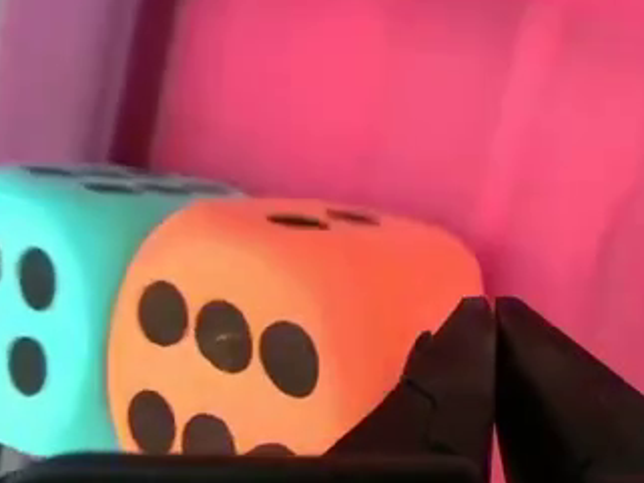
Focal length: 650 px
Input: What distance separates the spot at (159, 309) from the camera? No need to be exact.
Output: ~6 in
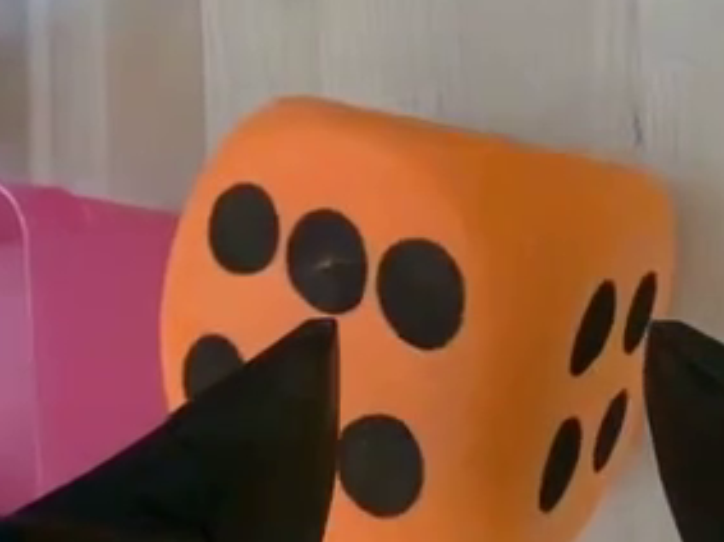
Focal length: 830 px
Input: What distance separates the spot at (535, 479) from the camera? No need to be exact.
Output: ~5 in
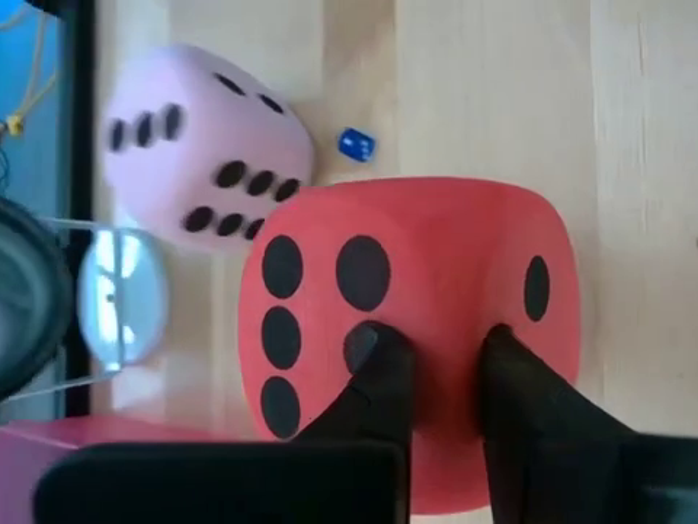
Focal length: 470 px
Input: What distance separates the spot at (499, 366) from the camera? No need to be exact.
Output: ~3 in
